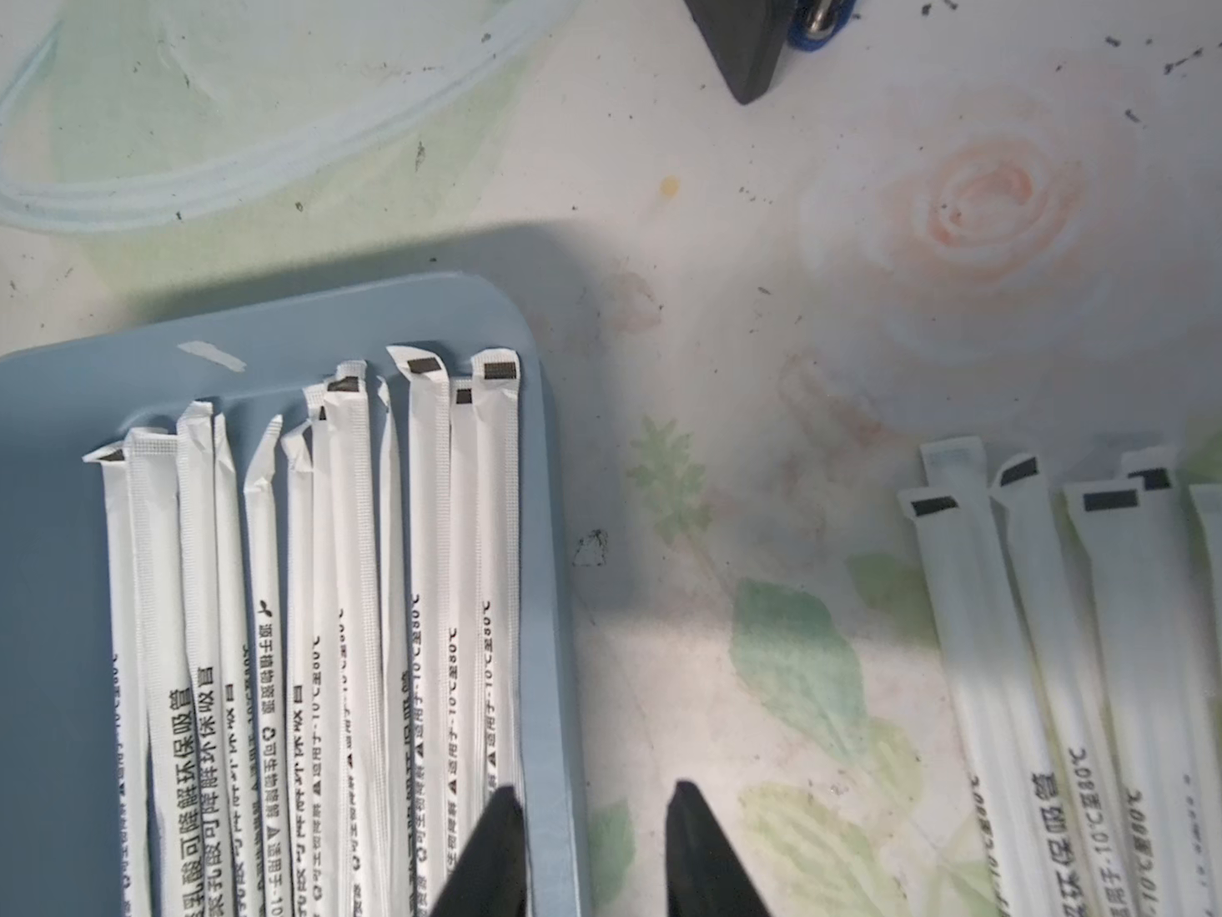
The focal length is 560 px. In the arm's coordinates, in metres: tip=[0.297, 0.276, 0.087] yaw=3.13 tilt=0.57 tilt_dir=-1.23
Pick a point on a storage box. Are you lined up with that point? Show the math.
Storage box: pixel (32, 573)
Spot straight below the gripper: (635, 683)
Error right in the picture: about -0.194 m
Error up in the picture: about 0.028 m
Picture right, in the arm's axes = (cos(yaw), sin(yaw)) = (cos(3.13), sin(3.13)) = (-1.000, 0.012)
Picture up, in the arm's axes = (-sin(yaw), cos(yaw)) = (-0.012, -1.000)
Move = error right * picture right + error up * picture up = -0.194 * (-1.000, 0.012) + 0.028 * (-0.012, -1.000) = (0.194, -0.030) m
New position = tip + move = (0.297, 0.276) + (0.194, -0.030) = (0.491, 0.246) m
Distance to move = sqrt(0.194^2 + (-0.030)^2) = 0.196 m
Lined up (within 0.02 m)? 0.196 >= 0.02, so no
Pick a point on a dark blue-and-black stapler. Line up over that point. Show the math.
Dark blue-and-black stapler: pixel (761, 19)
Spot straight below the gripper: (635, 683)
Error right in the picture: about 0.035 m
Error up in the picture: about 0.164 m
Picture right, in the arm's axes = (cos(yaw), sin(yaw)) = (cos(3.13), sin(3.13)) = (-1.000, 0.012)
Picture up, in the arm's axes = (-sin(yaw), cos(yaw)) = (-0.012, -1.000)
Move = error right * picture right + error up * picture up = 0.035 * (-1.000, 0.012) + 0.164 * (-0.012, -1.000) = (-0.037, -0.164) m
New position = tip + move = (0.297, 0.276) + (-0.037, -0.164) = (0.260, 0.112) m
Distance to move = sqrt((-0.037)^2 + (-0.164)^2) = 0.168 m
Lined up to begin with (within 0.02 m)? 0.168 >= 0.02, so no
